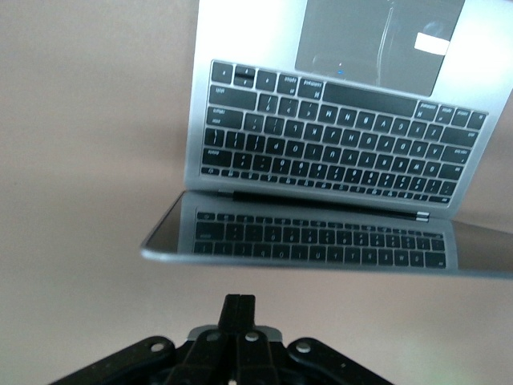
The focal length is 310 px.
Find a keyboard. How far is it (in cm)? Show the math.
Location: (303, 132)
Edges: (334, 191), (349, 86)
Span in pixels = sqrt((349 - 334)^2 + (191 - 86)^2) = 106 px
Physical span ≈ 10.1 cm
Distance = focal length * physical span / span in pixels = 310 * 10.1 / 106 = 29.5 cm
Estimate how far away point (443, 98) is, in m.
0.293
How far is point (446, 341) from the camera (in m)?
0.439
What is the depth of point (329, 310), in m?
0.386
